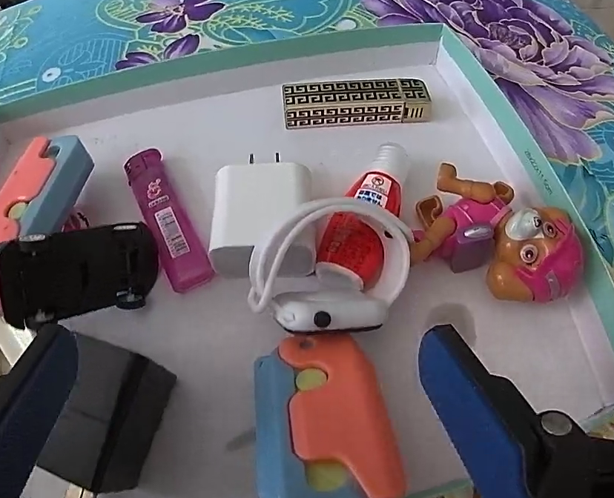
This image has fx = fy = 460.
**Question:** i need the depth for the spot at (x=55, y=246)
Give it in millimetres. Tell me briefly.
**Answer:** 145 mm or so.

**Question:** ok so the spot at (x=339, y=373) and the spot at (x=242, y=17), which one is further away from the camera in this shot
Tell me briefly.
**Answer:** The spot at (x=242, y=17) lies farther out.

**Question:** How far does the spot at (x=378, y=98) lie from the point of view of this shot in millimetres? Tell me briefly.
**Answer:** I'd say 230 mm.

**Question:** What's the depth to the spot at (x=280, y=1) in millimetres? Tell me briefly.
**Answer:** The depth is 300 mm.

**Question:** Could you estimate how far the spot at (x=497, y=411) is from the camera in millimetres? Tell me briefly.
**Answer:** About 79 mm from the camera.

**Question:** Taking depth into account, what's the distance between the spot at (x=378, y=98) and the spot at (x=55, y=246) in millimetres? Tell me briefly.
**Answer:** About 174 mm apart.

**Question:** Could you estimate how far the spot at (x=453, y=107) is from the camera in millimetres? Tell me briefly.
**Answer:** Roughly 249 mm from the viewpoint.

